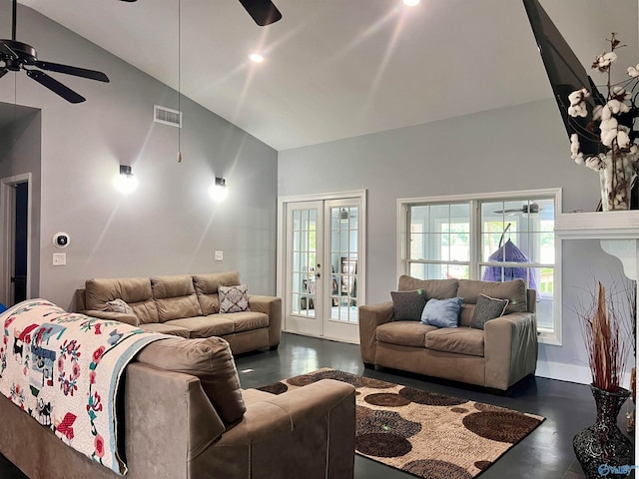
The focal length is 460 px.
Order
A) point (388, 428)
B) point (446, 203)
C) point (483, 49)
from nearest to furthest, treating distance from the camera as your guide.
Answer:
1. point (388, 428)
2. point (483, 49)
3. point (446, 203)

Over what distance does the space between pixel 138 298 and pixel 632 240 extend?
15.6ft

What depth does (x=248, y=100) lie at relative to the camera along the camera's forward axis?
5875mm

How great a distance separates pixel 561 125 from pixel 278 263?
4280mm

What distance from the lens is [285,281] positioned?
23.2ft

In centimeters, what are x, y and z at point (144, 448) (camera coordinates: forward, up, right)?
(176, -81, -68)

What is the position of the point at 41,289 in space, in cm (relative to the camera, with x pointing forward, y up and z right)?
(469, -52, -285)

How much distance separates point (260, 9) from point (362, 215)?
4.14 m

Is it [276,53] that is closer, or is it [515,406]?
[515,406]

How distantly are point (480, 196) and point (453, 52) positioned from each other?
163 centimetres

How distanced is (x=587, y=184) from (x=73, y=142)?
5285mm

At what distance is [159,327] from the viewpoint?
15.8 ft

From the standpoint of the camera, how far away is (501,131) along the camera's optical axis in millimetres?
4918

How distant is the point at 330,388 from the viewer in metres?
2.26

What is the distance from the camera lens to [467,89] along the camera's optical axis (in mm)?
4707

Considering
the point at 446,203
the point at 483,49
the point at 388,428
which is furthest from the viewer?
the point at 446,203

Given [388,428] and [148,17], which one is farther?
[148,17]

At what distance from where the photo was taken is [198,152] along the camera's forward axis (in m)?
6.15

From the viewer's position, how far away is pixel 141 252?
5.54 metres

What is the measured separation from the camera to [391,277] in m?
5.82

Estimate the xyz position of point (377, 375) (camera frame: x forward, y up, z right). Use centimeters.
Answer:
(470, -140, 60)

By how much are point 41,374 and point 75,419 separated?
37cm

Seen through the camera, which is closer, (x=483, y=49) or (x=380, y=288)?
(x=483, y=49)
